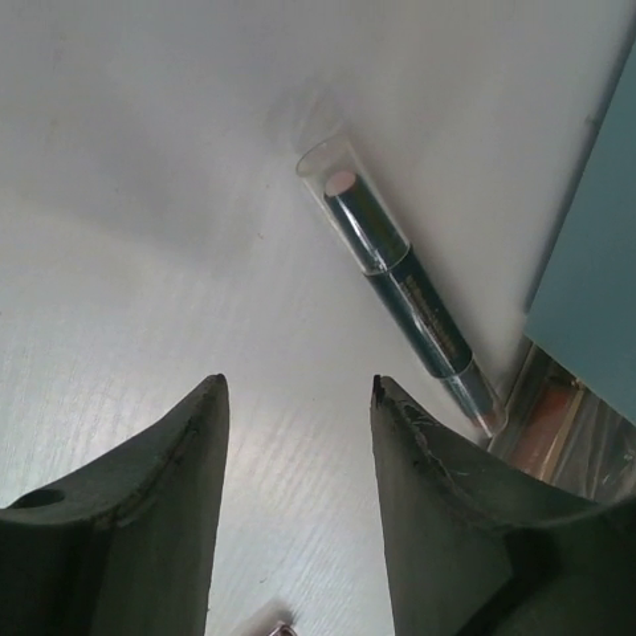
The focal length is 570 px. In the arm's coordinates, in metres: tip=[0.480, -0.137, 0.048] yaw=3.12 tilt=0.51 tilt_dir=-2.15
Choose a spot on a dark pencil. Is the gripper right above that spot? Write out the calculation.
Dark pencil: at (399, 285)
Spot straight below the gripper: (269, 331)
Offset right in the image ≈ 0.039 m
Offset up in the image ≈ 0.015 m
Image right, in the arm's axes = (cos(yaw), sin(yaw)) = (cos(3.12), sin(3.12)) = (-1.000, 0.022)
Image up, in the arm's axes = (-sin(yaw), cos(yaw)) = (-0.022, -1.000)
Move = offset right · image right + offset up · image up = 0.039 · (-1.000, 0.022) + 0.015 · (-0.022, -1.000) = (-0.039, -0.014) m
Target = tip + move = (0.480, -0.137) + (-0.039, -0.014) = (0.441, -0.151) m
Distance to move = √((-0.039)² + (-0.014)²) = 0.041 m
Lined up (within 0.02 m)? 0.041 ≥ 0.02, so no
